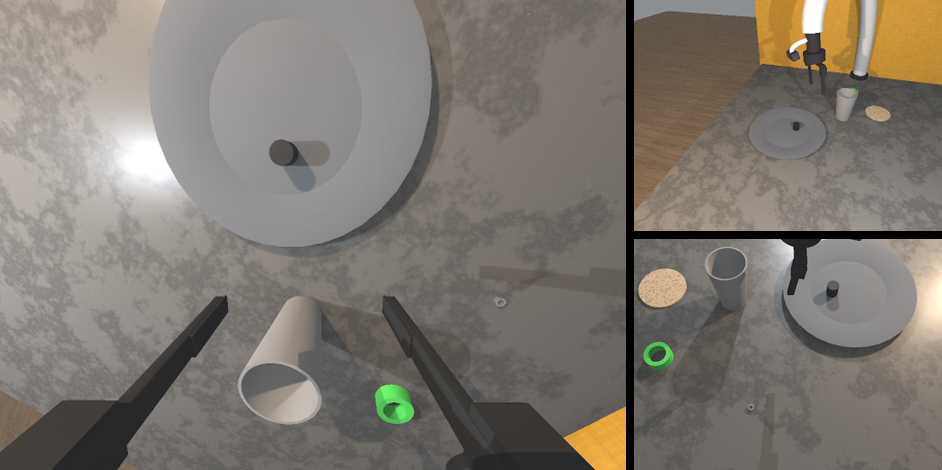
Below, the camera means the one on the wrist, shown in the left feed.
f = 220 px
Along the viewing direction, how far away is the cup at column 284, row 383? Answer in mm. 230 mm
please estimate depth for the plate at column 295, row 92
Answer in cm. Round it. 21 cm
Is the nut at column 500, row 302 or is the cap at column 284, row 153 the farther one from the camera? the nut
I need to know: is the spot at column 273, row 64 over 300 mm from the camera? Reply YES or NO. NO
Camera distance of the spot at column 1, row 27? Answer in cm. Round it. 23 cm
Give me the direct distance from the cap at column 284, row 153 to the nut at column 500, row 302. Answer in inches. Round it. 11 in
